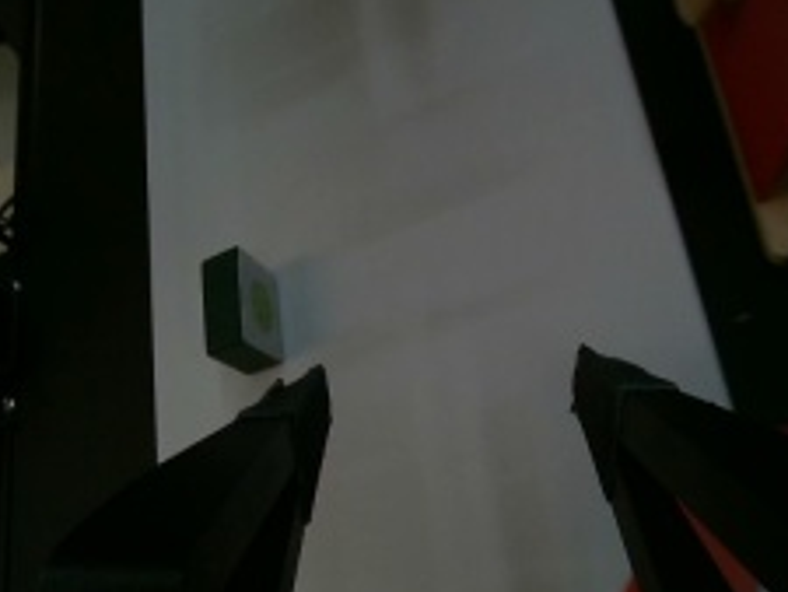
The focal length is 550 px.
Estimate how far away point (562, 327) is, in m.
0.240
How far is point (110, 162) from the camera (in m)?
0.335
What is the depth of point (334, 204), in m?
0.284
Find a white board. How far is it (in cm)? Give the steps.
Location: (436, 141)
Opposite edges: (154, 376), (674, 220)
Span in the image = √((674 - 154)² + (376 - 220)²) = 543 px
True span ≈ 26.5 cm
Depth = focal length × true span / span in the image = 550 × 26.5 / 543 = 26.8 cm
